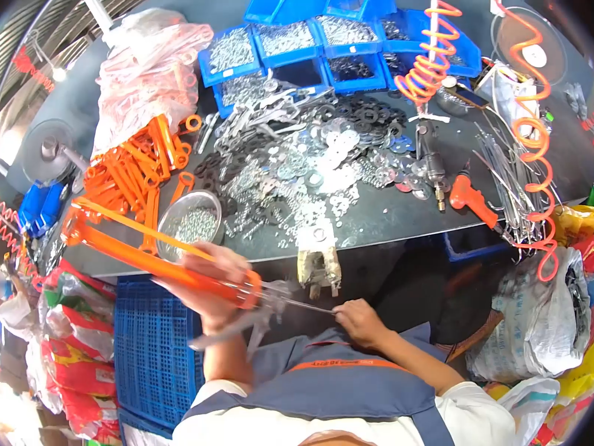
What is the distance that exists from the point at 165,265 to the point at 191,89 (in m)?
0.766

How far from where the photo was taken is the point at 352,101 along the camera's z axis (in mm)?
696

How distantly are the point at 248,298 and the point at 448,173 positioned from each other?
0.538m

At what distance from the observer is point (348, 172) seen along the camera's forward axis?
1.755 feet

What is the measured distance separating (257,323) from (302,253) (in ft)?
0.555

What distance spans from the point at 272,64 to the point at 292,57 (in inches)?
2.68

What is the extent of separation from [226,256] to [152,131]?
0.685 m

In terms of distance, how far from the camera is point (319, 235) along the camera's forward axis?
478 millimetres

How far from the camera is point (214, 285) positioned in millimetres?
267

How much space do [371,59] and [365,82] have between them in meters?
0.107

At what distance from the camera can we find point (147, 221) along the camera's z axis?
0.562 metres

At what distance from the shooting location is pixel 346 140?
55.6 centimetres

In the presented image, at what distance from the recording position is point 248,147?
0.638 meters

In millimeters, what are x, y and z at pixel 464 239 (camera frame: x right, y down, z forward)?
(656, 56, 714)

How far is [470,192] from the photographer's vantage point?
1.378 feet

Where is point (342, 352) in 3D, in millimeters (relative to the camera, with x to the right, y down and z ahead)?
(94, 255, 397)

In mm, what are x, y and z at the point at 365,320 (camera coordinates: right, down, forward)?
(131, 180, 387)

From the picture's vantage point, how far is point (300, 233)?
49.2cm
